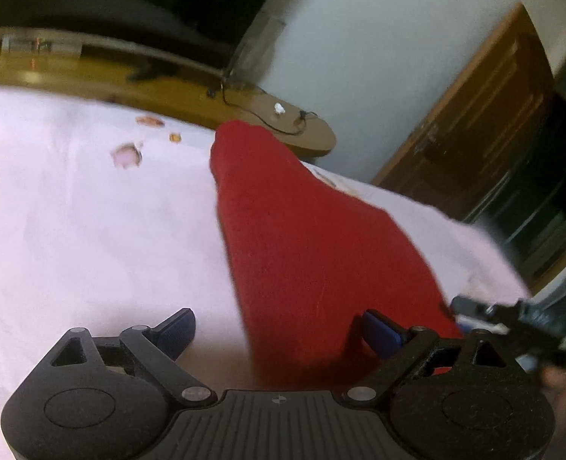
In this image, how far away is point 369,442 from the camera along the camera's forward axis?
0.141 feet

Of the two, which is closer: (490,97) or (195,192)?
(195,192)

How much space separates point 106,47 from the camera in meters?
0.508

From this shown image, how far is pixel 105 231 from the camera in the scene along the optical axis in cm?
16.6

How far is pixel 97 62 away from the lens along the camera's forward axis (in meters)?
0.505

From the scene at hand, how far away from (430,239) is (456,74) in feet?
3.729

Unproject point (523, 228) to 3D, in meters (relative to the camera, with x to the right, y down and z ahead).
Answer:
(2.826, -0.063, 2.440)

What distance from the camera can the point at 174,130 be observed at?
0.992 ft

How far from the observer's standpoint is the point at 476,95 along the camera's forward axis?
41.09 inches

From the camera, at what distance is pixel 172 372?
68mm

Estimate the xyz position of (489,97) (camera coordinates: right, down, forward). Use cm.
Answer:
(106.4, -70.1, 105.9)

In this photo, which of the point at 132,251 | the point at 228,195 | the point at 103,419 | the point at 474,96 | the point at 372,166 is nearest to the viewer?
the point at 103,419

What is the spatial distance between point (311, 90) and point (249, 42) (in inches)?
15.66

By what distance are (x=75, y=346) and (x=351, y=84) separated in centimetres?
124.1

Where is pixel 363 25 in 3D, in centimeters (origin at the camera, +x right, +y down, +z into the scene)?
(31.1, -79.9, 85.8)

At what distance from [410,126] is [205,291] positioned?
144.6cm

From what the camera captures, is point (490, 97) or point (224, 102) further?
point (490, 97)

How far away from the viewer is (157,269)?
0.171 metres

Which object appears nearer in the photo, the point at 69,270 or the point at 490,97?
the point at 69,270

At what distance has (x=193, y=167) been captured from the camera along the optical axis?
0.269 meters

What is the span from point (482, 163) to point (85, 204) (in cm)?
189.2

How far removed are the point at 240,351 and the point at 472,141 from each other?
1.636 metres

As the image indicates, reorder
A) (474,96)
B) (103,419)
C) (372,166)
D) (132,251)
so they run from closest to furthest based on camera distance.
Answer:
(103,419)
(132,251)
(474,96)
(372,166)
